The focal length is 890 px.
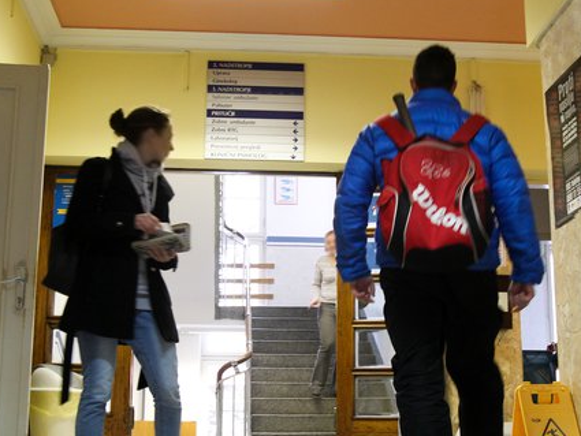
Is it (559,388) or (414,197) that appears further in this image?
(559,388)

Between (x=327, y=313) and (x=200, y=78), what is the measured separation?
9.30 feet

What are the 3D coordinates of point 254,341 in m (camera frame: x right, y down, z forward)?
(-0.41, 1.43, 10.32)

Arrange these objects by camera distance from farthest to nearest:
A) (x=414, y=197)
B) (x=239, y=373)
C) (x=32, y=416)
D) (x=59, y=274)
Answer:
(x=239, y=373) → (x=32, y=416) → (x=59, y=274) → (x=414, y=197)

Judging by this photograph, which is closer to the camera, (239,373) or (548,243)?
(239,373)

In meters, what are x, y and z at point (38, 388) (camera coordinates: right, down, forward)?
(-1.55, 1.05, 5.41)

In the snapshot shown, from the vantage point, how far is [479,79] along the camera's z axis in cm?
667

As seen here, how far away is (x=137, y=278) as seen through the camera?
3114 mm

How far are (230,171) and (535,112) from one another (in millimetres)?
2290

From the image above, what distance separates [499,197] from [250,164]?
3763mm

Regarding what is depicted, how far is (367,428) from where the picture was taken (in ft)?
20.0

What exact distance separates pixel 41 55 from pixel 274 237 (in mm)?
6623

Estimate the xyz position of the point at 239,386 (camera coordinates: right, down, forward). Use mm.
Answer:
(-536, 1782, 9392)

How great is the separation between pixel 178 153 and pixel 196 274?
19.8ft

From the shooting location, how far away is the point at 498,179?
2718mm

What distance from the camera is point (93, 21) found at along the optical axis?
631 centimetres

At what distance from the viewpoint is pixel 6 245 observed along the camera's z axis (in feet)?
13.8

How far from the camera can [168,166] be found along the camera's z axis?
20.8 feet

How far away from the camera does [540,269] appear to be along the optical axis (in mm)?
2697

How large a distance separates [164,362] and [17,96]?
1844mm

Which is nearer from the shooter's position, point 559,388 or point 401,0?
point 559,388

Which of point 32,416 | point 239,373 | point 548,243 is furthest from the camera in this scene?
point 548,243

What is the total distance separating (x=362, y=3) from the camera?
19.9ft
